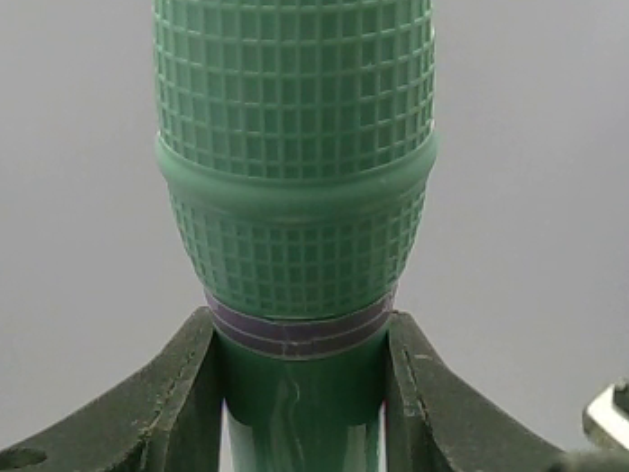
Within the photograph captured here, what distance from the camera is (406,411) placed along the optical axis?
0.094 metres

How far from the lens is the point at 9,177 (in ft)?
2.414

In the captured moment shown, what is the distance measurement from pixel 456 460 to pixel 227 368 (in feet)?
0.220

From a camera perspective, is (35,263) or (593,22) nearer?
(35,263)

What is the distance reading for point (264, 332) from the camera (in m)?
0.121

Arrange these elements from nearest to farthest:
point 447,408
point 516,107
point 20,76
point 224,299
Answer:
point 447,408 < point 224,299 < point 20,76 < point 516,107

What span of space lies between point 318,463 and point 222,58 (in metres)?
0.081

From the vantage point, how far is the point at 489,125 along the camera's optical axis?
0.884 m

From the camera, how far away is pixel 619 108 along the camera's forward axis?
36.74 inches

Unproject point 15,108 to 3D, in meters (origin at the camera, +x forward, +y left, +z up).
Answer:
(0.729, 0.305, 0.130)

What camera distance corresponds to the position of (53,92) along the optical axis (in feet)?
2.417

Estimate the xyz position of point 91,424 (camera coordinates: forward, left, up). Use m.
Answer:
(0.088, 0.028, -0.023)

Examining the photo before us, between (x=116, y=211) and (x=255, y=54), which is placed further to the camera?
(x=116, y=211)

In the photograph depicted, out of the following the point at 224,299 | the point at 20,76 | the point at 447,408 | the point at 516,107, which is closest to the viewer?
the point at 447,408

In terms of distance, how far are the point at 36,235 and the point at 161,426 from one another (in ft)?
2.348

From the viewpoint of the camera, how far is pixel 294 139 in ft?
0.328

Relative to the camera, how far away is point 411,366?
0.110 metres

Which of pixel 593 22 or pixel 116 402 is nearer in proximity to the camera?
pixel 116 402

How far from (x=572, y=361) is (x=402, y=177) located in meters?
0.926

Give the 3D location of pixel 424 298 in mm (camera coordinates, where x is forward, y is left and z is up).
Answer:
(884, -139, -78)

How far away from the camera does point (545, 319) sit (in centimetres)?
93.4

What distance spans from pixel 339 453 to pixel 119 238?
2.205 ft
